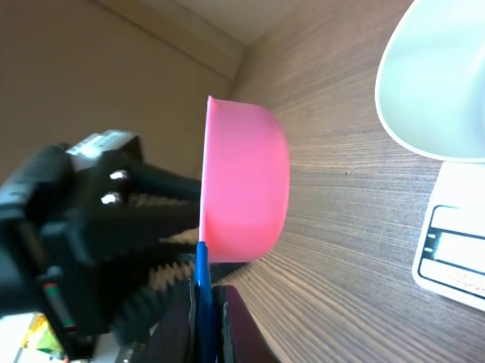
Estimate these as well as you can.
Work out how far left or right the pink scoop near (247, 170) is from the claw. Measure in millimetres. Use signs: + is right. 13
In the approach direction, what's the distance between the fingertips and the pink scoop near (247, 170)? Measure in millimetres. 31
